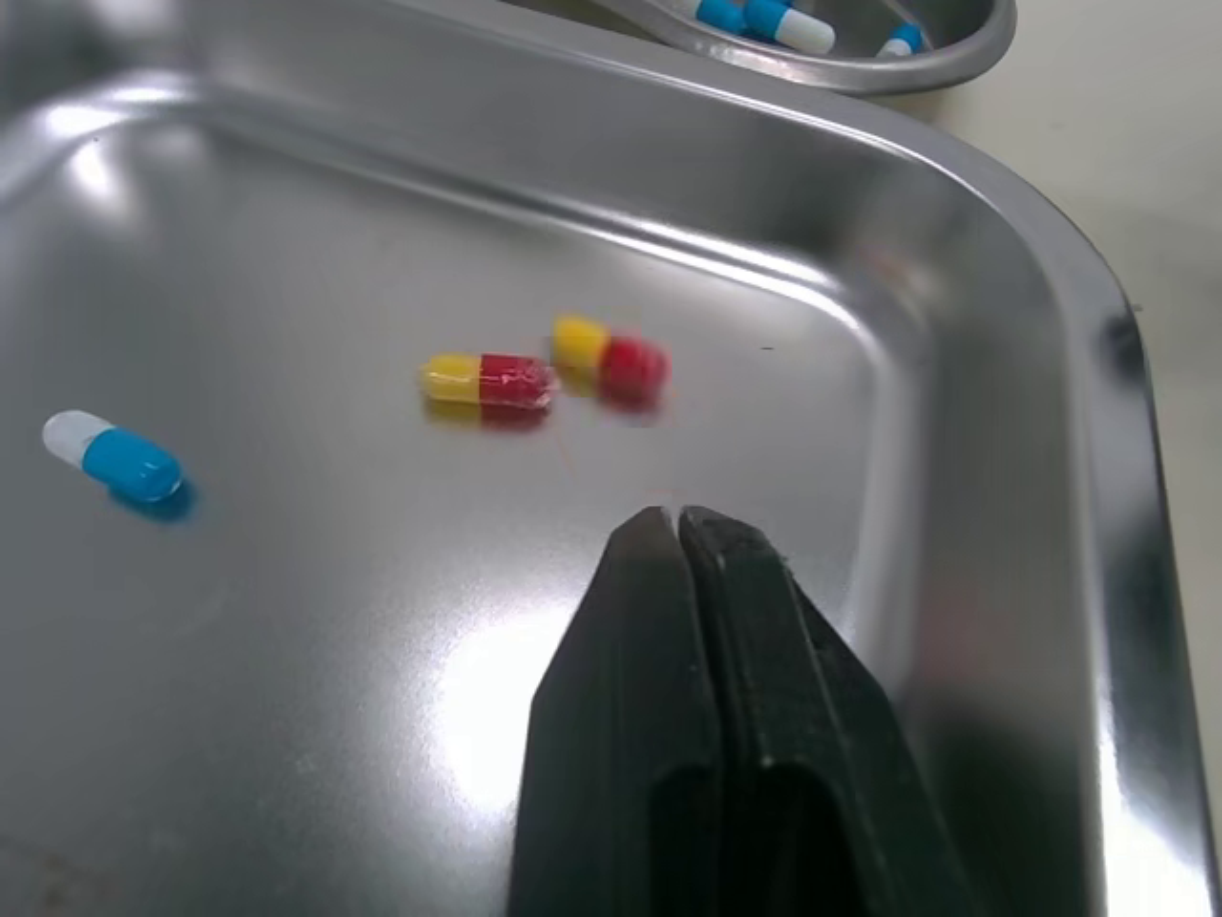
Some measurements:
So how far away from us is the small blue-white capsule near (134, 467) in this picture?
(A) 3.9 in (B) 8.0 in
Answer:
A
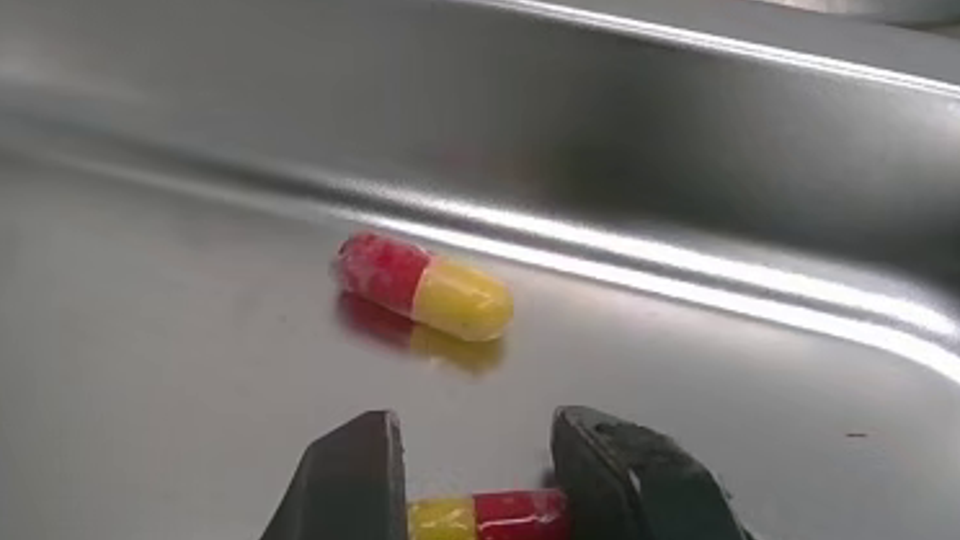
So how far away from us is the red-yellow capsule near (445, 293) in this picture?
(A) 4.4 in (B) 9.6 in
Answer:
A
